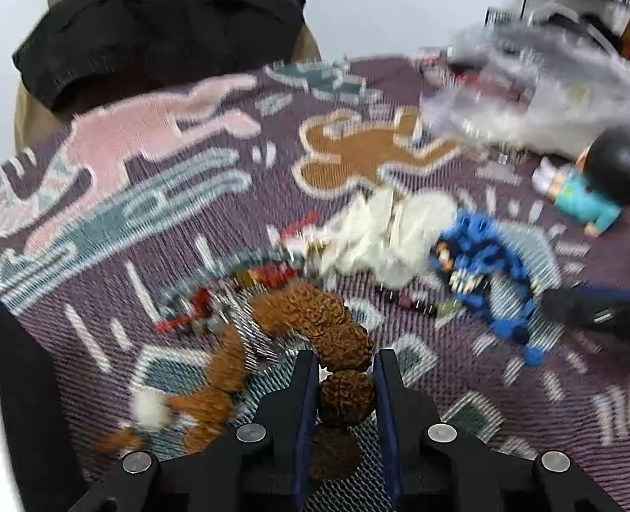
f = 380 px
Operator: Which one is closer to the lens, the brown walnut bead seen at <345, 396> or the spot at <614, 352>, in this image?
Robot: In this photo, of the brown walnut bead seen at <345, 396> and the spot at <614, 352>, the one closer to the camera is the brown walnut bead seen at <345, 396>.
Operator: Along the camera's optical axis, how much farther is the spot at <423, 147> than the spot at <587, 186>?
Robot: In this image, the spot at <423, 147> is behind the spot at <587, 186> by roughly 3 inches.
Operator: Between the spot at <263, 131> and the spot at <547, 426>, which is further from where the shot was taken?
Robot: When the spot at <547, 426> and the spot at <263, 131> are compared by camera distance, the farther is the spot at <263, 131>.
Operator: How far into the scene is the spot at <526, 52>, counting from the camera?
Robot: Measured from the camera, the spot at <526, 52> is 13 inches away.
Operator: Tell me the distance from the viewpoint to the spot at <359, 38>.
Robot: Along the camera's viewing axis, the spot at <359, 38> is 41 inches out.
